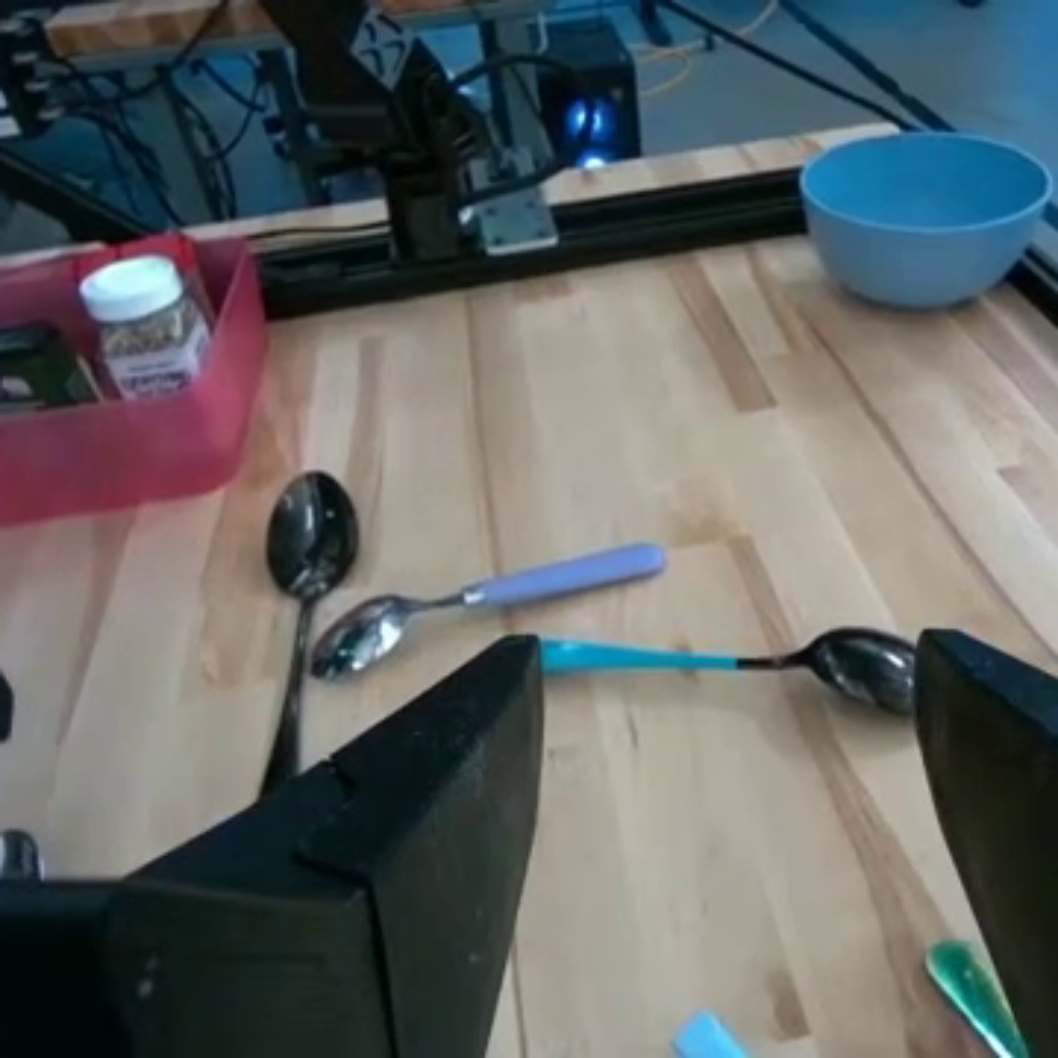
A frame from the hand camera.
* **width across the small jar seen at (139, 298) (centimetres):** 5.0
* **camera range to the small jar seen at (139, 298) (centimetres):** 46.6
